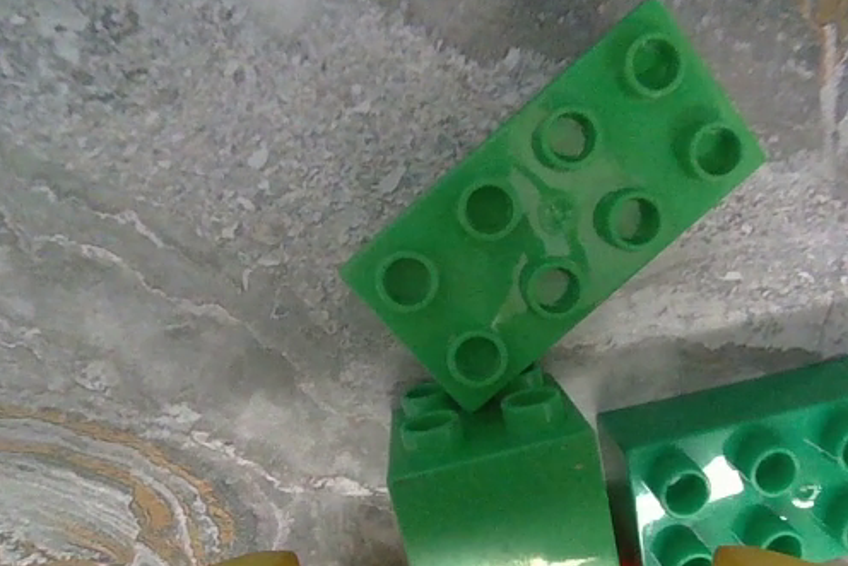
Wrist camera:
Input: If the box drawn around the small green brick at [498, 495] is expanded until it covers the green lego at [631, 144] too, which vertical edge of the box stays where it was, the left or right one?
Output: Left
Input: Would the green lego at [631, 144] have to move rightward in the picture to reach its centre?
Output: No
